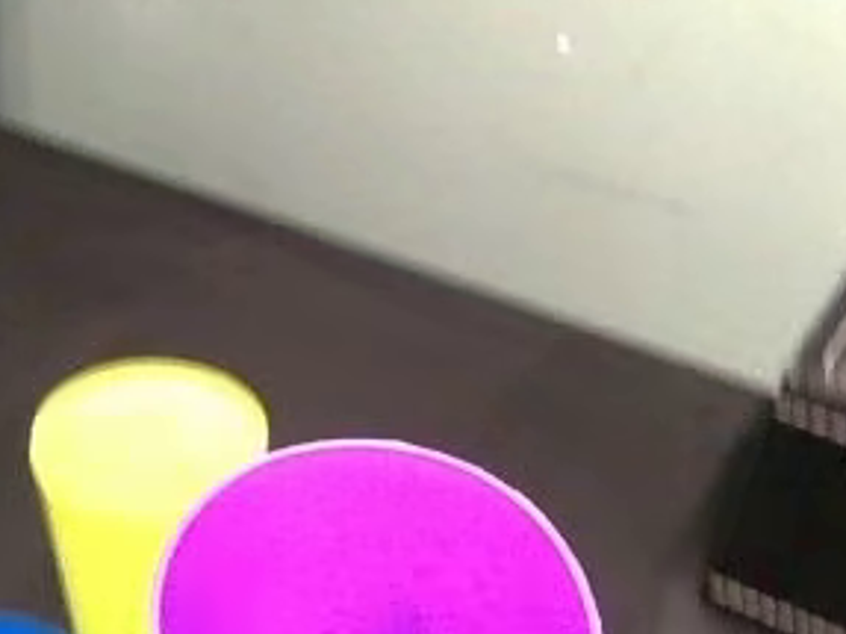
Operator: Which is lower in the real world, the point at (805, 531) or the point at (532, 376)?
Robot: point at (532, 376)
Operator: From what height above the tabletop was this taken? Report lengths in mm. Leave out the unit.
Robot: 276
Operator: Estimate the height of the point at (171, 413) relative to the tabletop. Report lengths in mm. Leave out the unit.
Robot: 78
